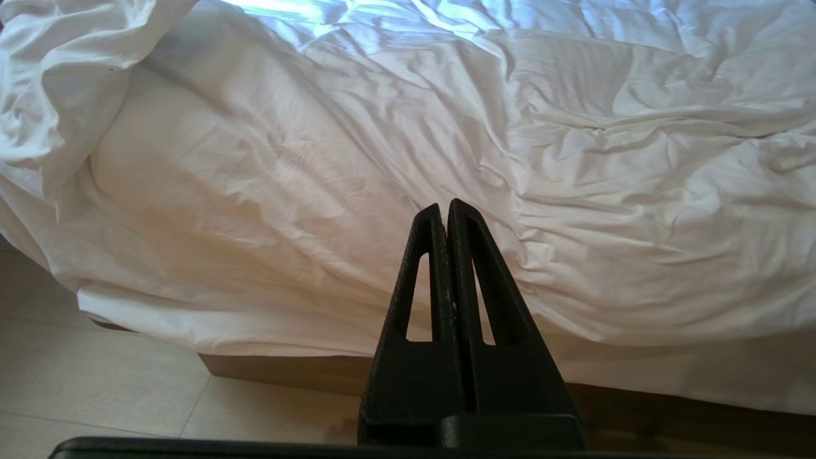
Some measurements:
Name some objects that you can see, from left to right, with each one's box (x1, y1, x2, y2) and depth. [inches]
- white duvet: [0, 0, 816, 356]; 16.6 in
- wooden bed frame: [199, 354, 816, 458]; 30.4 in

